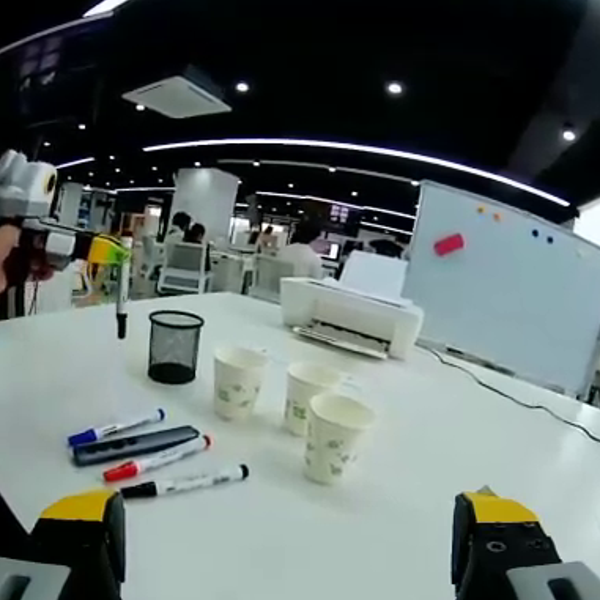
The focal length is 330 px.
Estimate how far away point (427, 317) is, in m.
1.16
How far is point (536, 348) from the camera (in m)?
1.01
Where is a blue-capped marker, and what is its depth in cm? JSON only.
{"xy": [103, 432], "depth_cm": 32.5}
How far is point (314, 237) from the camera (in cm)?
285.7
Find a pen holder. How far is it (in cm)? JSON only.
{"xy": [177, 329], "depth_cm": 47.2}
